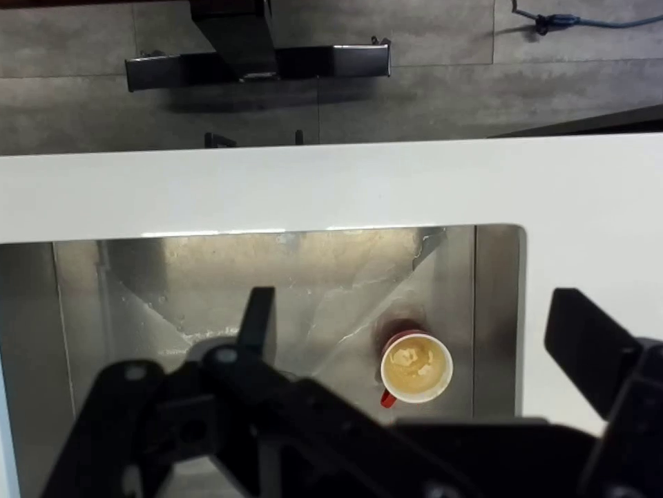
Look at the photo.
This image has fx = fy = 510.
**I wonder if point <109, 370> is further away from the camera than the steel sink near <312, 277>.**
no

**Am I right that point <333, 475> is closer to the camera than point <648, 211>, or not?**
yes

**Under 100cm from the camera, the white table near <353, 186>?**
yes

**How much distance separates the camera from point <219, 436>? Answer in a sentence.**
The estimated depth of point <219, 436> from the camera is 11.6cm.

**So is the grey floor near <436, 103> further from the camera than 300cm, would you say?**
no

